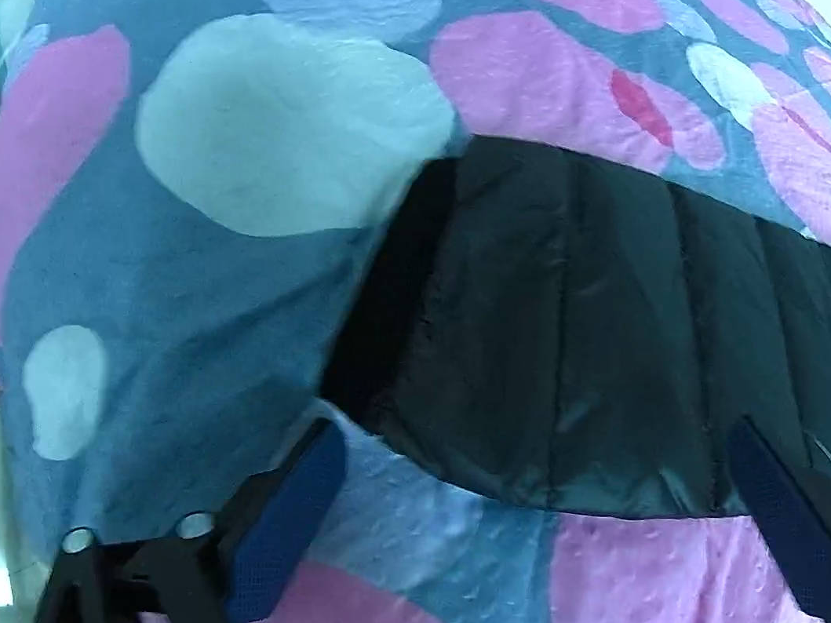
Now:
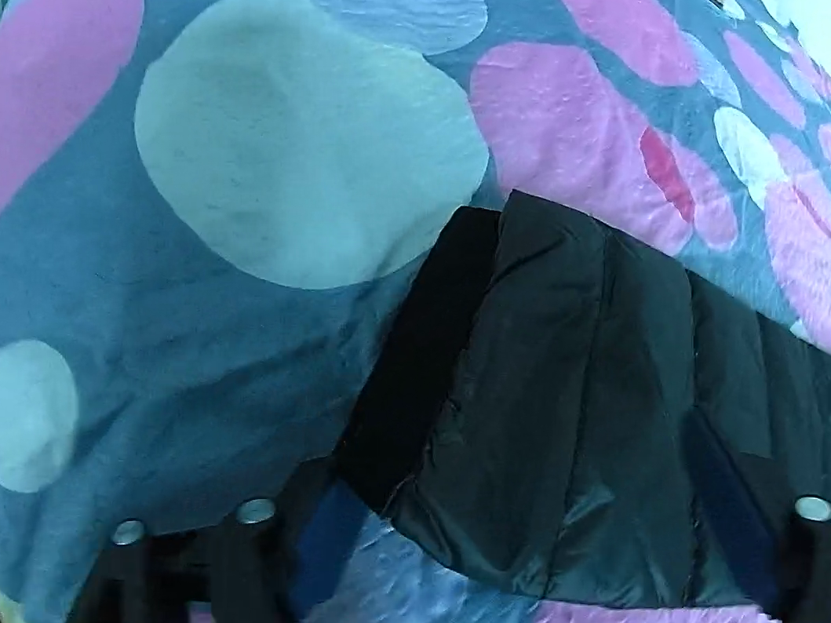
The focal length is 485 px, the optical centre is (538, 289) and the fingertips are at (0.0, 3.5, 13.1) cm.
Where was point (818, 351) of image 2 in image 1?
out of view
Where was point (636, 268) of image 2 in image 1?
[605, 185]
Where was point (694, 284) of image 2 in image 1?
[675, 194]
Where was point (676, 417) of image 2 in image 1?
[668, 319]
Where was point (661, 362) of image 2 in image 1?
[644, 267]
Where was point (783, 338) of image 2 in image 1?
[787, 240]
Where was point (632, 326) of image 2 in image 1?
[607, 237]
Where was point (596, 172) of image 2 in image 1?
[566, 114]
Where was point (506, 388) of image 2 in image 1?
[478, 305]
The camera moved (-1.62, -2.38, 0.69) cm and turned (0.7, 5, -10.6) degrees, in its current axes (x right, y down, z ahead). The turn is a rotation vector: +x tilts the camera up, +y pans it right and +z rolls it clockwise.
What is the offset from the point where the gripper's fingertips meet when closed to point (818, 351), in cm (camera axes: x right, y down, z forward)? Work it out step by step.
In image 1: out of view, so can't triangulate
Depth ≈ 22.1 cm
Right of the camera ≈ 14.6 cm
Down from the camera ≈ 3.3 cm
From the fingertips = (right, down, depth) - fingertips = (14.6, 3.3, 22.1) - (0.0, 3.5, 13.1) = (14.6, -0.2, 9.0) cm
Would closing now pinch that exact spot? no
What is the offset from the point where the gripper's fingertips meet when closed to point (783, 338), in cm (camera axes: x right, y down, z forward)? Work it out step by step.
In image 1: (787, 240)
Lens distortion: too large to triangulate
Depth ≈ 20.3 cm
Right of the camera ≈ 11.3 cm
Down from the camera ≈ 2.3 cm
From the fingertips = (right, down, depth) - fingertips = (11.3, 2.3, 20.3) - (0.0, 3.5, 13.1) = (11.3, -1.2, 7.2) cm
Would closing now pinch that exact spot? no
